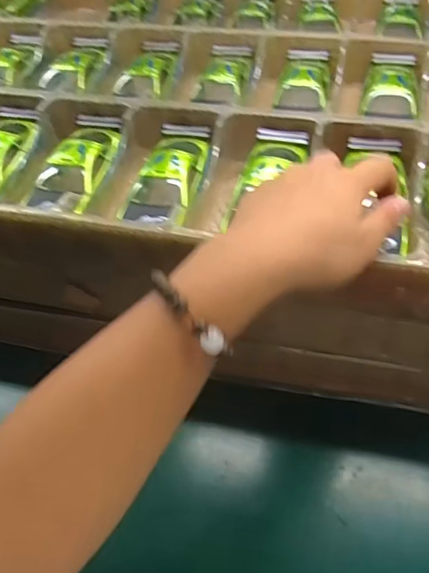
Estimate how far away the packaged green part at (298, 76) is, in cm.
48.7
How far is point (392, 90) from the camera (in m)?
0.466
